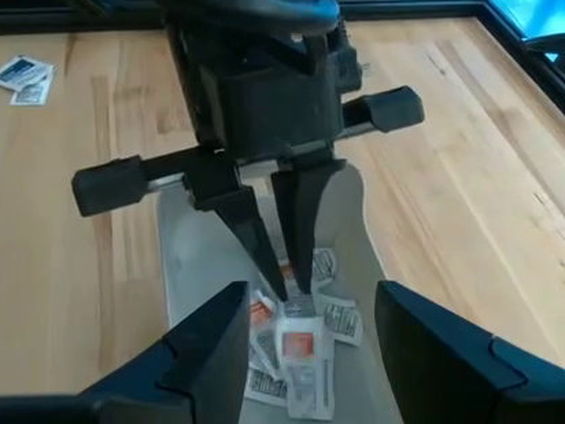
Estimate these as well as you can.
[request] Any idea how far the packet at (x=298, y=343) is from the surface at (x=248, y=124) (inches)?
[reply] 6.8in
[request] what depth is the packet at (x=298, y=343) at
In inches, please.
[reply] 11.7in
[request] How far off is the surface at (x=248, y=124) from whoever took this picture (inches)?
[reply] 7.2in
